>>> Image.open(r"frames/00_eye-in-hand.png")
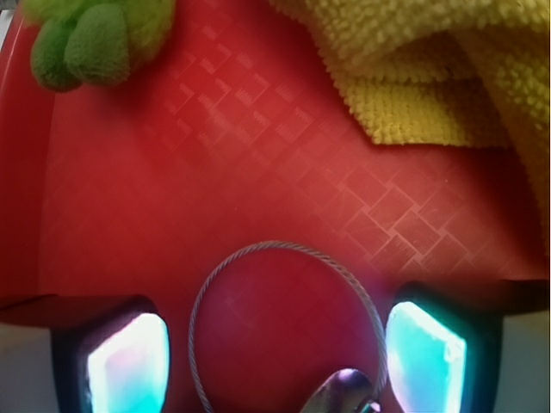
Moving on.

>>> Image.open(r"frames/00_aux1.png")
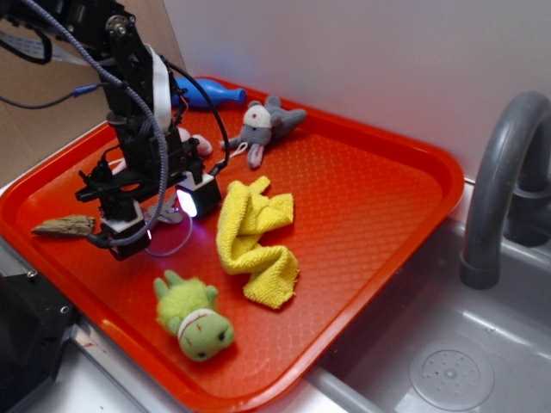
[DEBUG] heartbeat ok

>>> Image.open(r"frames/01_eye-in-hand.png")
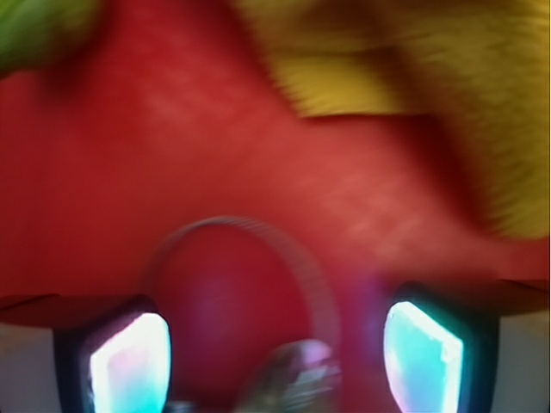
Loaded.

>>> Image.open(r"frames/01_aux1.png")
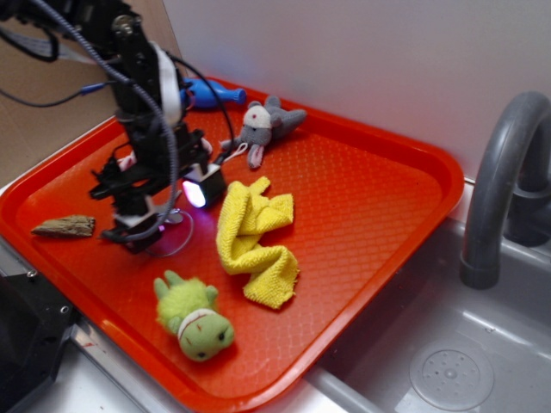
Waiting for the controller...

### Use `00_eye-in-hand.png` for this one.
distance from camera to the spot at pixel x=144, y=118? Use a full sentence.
The picture puts the spot at pixel x=144, y=118 at a depth of 3.8 in.

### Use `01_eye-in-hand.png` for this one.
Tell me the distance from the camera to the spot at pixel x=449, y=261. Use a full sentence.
Looking through the camera, the spot at pixel x=449, y=261 is about 2.9 in away.

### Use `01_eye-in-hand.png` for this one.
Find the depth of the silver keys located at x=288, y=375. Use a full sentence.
From where the picture was taken, the silver keys located at x=288, y=375 are about 3.1 in away.

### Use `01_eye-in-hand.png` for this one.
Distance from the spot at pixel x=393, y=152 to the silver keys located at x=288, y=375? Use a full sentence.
Measured in 3D, the distance from the silver keys located at x=288, y=375 to the spot at pixel x=393, y=152 is 2.7 in.

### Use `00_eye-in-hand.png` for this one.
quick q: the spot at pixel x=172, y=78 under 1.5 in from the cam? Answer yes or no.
no

